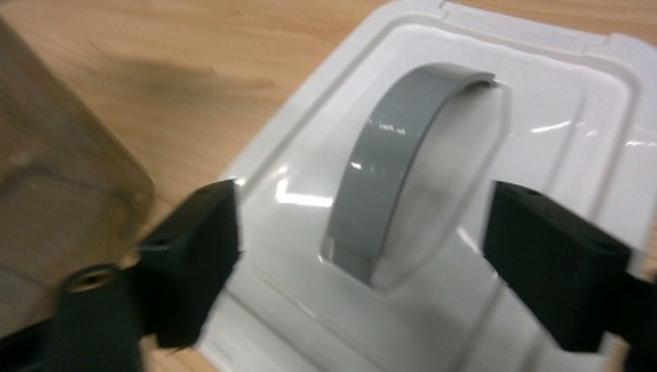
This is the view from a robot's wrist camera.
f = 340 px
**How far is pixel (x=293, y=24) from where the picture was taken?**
around 24.7 centimetres

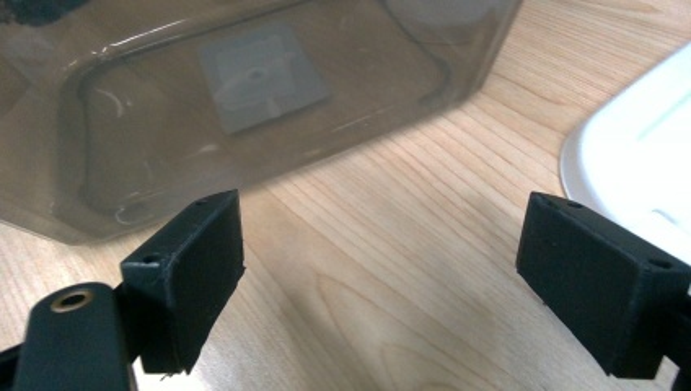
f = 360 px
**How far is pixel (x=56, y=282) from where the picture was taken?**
around 12.7 centimetres

